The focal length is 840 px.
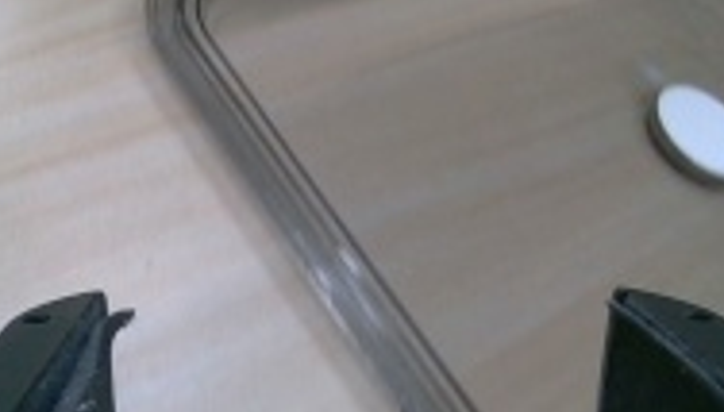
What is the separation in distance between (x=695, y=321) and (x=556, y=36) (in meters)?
0.200

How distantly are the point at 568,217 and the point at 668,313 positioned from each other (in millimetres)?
140

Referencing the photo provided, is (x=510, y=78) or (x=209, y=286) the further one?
(x=510, y=78)

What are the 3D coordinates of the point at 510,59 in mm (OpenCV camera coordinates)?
(44, -43, 263)

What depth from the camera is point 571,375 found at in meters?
0.202

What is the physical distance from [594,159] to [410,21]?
6.7 cm

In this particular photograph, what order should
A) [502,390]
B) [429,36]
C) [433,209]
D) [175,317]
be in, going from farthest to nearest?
[429,36] → [433,209] → [502,390] → [175,317]

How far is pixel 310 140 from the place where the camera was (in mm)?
211

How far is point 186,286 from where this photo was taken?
0.570 feet

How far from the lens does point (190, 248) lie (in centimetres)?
17.9

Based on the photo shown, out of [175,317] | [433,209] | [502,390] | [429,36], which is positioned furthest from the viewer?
[429,36]

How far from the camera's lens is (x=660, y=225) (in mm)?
247

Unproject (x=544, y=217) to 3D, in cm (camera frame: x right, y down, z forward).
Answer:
(4.8, 0.4, 23.0)

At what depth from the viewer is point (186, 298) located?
17.2 cm

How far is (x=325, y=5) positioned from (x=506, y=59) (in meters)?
0.059

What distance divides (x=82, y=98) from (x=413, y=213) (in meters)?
0.084

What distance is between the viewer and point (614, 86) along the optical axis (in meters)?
0.278

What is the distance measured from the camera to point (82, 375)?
85 mm

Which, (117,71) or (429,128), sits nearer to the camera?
(117,71)

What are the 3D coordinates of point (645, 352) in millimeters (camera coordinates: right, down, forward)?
(30, 16, 93)

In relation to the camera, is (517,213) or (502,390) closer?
(502,390)

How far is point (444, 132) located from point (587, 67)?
2.72 inches

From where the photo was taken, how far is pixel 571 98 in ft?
0.870
